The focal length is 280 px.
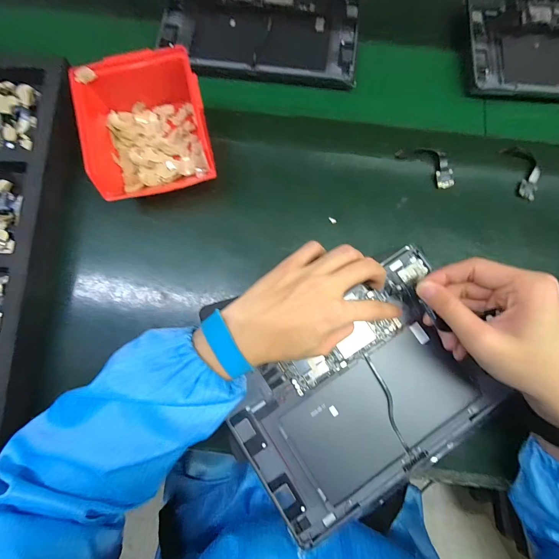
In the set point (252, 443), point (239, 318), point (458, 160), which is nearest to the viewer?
point (239, 318)

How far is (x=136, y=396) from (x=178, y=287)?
136mm

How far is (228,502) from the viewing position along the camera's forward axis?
1.224ft

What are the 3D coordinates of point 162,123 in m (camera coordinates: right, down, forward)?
(-0.140, -0.187, 0.337)

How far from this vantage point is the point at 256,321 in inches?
9.17

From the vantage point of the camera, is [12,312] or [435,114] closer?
[12,312]

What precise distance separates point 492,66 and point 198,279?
1.479 ft

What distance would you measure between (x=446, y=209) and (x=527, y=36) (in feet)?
0.904

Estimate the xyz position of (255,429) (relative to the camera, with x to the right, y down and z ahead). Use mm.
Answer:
(-23, 143, 267)

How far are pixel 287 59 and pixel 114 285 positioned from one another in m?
0.351

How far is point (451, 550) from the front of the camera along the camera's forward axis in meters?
0.834

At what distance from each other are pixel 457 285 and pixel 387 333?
0.077 metres

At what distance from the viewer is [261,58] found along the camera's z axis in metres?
0.357

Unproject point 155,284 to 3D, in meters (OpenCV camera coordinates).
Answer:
(-0.141, 0.006, 0.317)

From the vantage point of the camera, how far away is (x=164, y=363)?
0.723ft

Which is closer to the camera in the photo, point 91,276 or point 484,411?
point 484,411

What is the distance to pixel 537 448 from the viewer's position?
0.253 m

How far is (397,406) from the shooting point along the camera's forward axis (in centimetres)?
27.3

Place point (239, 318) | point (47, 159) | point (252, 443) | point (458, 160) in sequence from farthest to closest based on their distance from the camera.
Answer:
point (458, 160) → point (47, 159) → point (252, 443) → point (239, 318)

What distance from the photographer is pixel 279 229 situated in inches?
13.16

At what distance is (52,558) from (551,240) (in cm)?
55.3

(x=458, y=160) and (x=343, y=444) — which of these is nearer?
(x=343, y=444)

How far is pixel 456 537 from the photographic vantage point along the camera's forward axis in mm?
833
